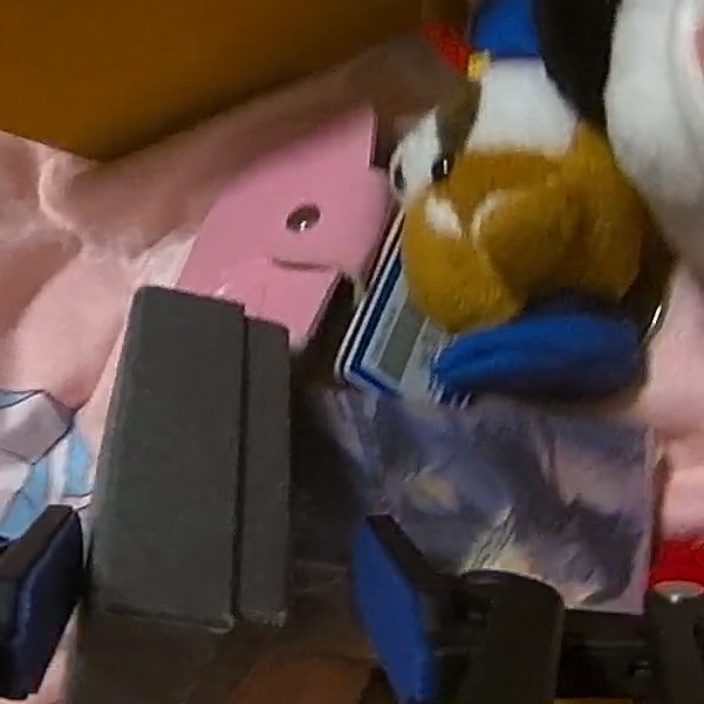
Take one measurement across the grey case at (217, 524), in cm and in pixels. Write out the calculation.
Physical size ≈ 3.1 cm
Edge pixels: (86, 509), (290, 533)
Apparent size = √((290 - 86)² + (533 - 509)²) = 205 px
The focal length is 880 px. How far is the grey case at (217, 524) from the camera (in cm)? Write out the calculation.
Distance = focal length · physical size / apparent size = 880 · 3.1 / 205 = 13.3 cm
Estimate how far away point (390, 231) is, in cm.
22.1
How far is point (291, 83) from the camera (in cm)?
28.0
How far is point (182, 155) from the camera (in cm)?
30.6
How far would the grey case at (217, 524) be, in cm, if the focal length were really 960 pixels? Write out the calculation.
Distance = focal length · physical size / apparent size = 960 · 3.1 / 205 = 14.5 cm
